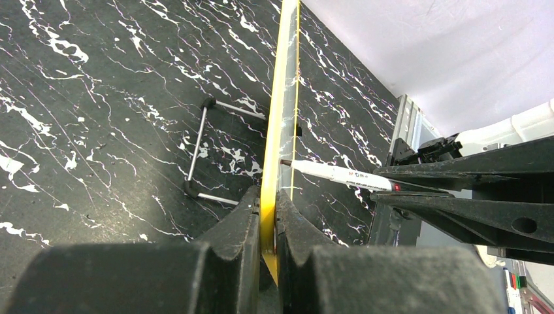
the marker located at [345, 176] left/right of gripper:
right
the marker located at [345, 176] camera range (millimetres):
179
